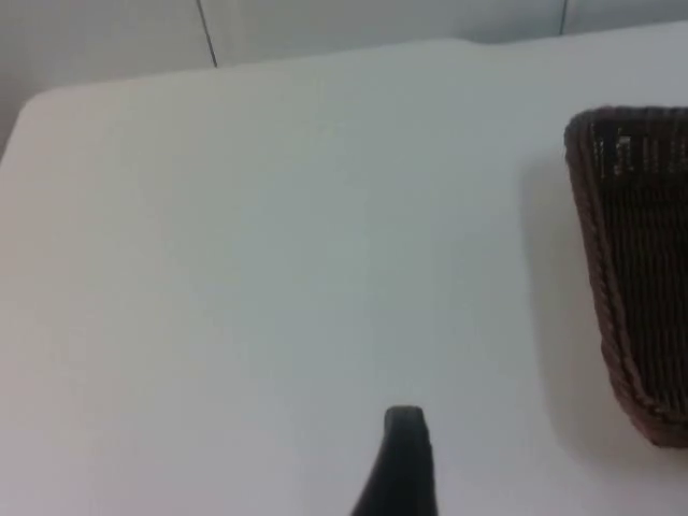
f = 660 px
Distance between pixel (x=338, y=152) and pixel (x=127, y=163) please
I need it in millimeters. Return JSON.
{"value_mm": 207}
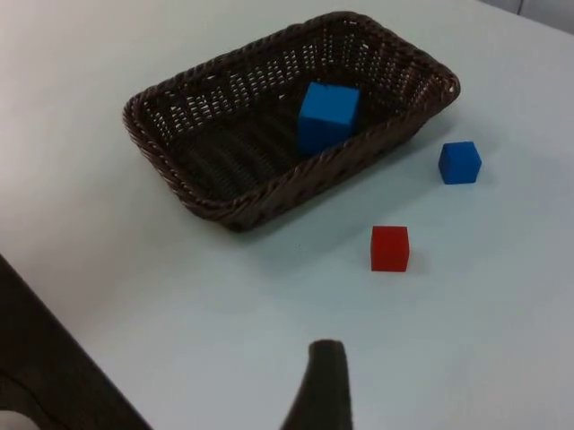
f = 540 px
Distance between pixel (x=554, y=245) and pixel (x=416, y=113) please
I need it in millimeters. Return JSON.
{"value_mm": 168}
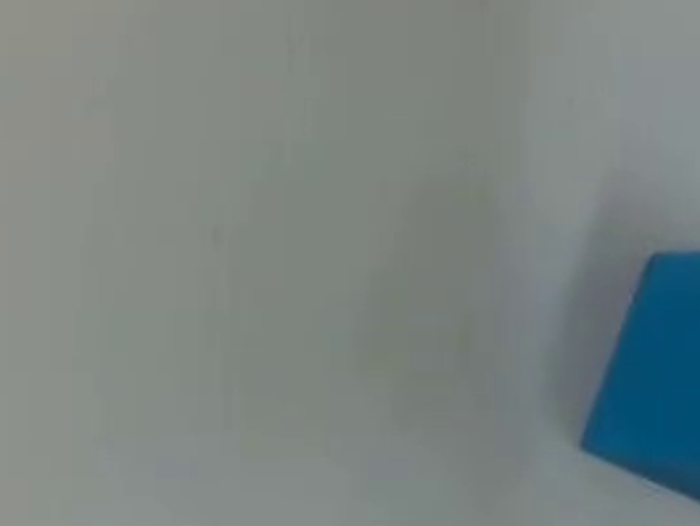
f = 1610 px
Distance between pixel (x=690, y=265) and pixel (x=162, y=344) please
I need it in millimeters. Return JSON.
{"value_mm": 122}
